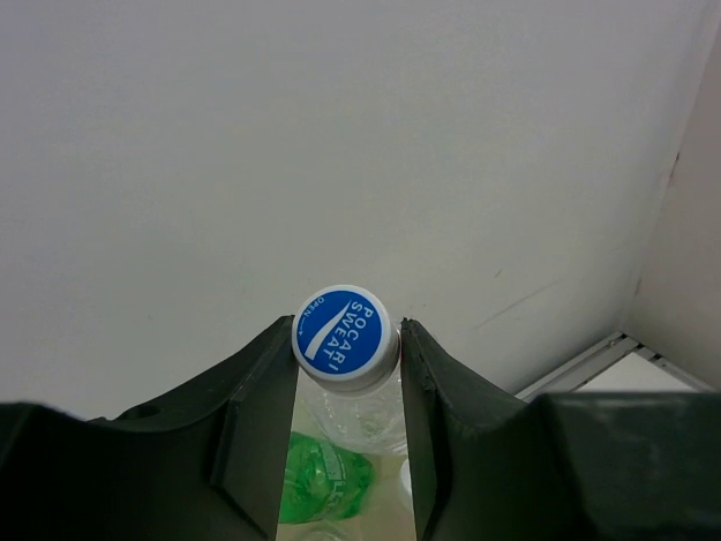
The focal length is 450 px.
Seen from the camera, which is farther off, the surface at x=572, y=25 or the surface at x=196, y=338?
The surface at x=572, y=25
Seen from the camera, which is farther off, the surface at x=650, y=271 or the surface at x=501, y=357?
The surface at x=650, y=271
Seen from the camera, which is farther off, the surface at x=347, y=45 or the surface at x=700, y=308?
The surface at x=700, y=308
how about the surface at x=28, y=175, is it farther than 40 centimeters from the camera
Write 1 for yes and 0 for no.
0
